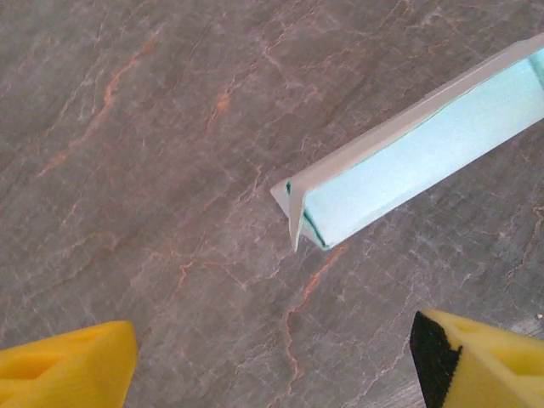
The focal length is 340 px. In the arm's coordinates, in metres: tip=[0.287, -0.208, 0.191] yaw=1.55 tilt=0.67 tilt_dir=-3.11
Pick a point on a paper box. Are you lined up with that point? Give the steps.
Paper box: at (416, 161)
Spot straight below the gripper: (286, 296)
Offset right in the picture ~ 0.072 m
Offset up in the picture ~ 0.072 m
Picture right, in the arm's axes = (cos(yaw), sin(yaw)) = (cos(1.55), sin(1.55)) = (0.021, 1.000)
Picture up, in the arm's axes = (-sin(yaw), cos(yaw)) = (-1.000, 0.021)
Move = offset right * picture right + offset up * picture up = 0.072 * (0.021, 1.000) + 0.072 * (-1.000, 0.021) = (-0.070, 0.074) m
Goal = tip + move = (0.287, -0.208) + (-0.070, 0.074) = (0.217, -0.134) m
Length of the move = sqrt((-0.070)**2 + 0.074**2) = 0.102 m
Lined up (within 0.02 m)? 0.102 >= 0.02, so no
